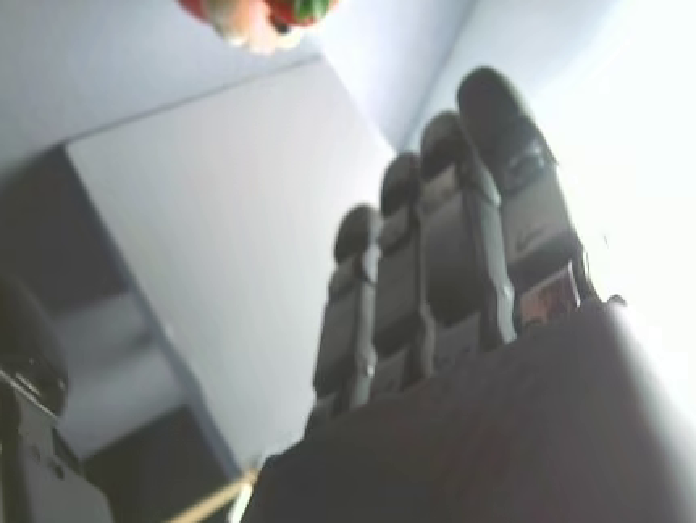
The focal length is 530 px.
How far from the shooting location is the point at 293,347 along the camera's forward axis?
22.5 cm

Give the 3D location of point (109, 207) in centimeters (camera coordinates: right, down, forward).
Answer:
(-10.5, -2.3, 23.8)

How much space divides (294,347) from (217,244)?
59 mm

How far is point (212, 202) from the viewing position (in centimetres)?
24.9

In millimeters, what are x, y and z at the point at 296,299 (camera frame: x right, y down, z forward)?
(-23, 17, 236)

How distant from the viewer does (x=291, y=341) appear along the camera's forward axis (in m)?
0.227

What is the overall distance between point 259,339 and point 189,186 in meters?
0.081

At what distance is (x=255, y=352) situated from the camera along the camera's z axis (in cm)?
22.1

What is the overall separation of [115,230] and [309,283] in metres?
0.086

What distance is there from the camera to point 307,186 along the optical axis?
26.4cm

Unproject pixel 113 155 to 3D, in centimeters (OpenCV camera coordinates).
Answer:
(-10.7, -4.8, 25.0)

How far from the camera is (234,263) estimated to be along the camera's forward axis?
0.780 feet

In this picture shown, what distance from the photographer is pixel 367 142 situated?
28.4 cm

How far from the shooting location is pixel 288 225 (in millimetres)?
252

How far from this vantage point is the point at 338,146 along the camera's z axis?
0.280 meters
